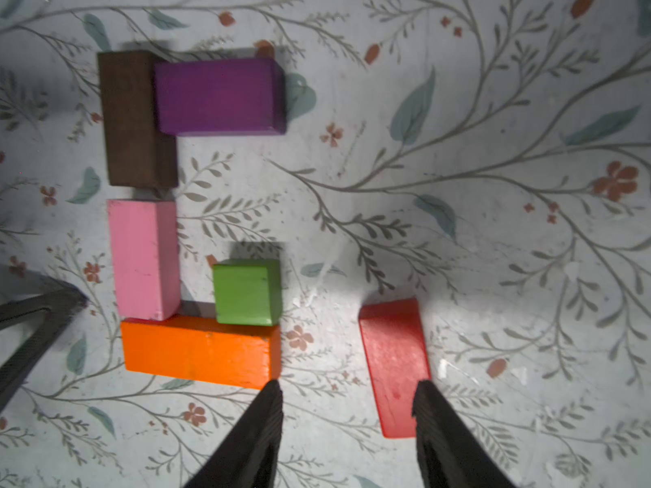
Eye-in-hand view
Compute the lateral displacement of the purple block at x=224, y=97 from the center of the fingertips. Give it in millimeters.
59 millimeters left.

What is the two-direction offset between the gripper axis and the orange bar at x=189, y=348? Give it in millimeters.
89 millimeters left, then 28 millimeters down.

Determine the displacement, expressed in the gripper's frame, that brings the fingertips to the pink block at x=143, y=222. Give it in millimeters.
109 millimeters left, then 32 millimeters up, then 67 millimeters forward.

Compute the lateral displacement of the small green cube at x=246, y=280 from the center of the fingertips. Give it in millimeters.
53 millimeters left.

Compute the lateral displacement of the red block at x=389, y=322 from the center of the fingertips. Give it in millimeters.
17 millimeters right.

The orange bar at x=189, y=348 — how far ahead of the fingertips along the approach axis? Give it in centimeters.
Roughly 4.5 centimeters.

